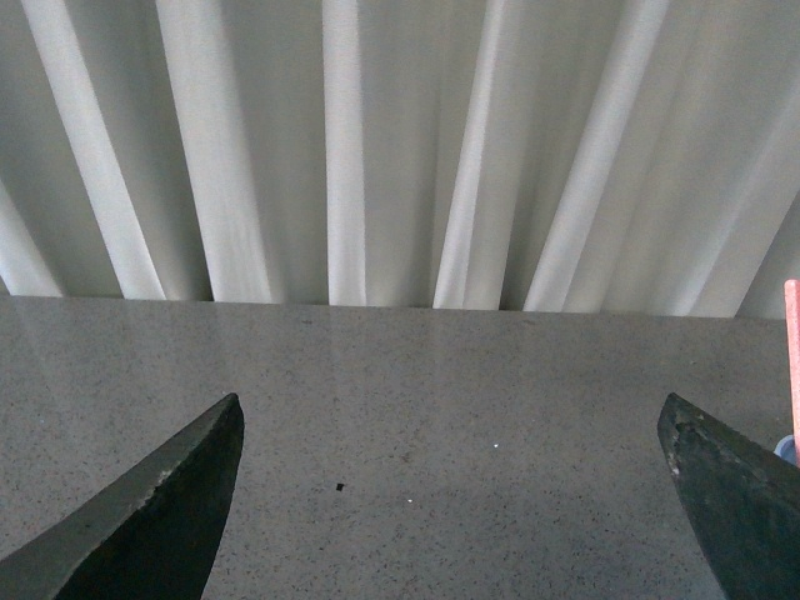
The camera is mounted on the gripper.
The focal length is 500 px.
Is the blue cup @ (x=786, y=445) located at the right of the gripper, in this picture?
Yes
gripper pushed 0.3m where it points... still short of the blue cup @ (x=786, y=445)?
No
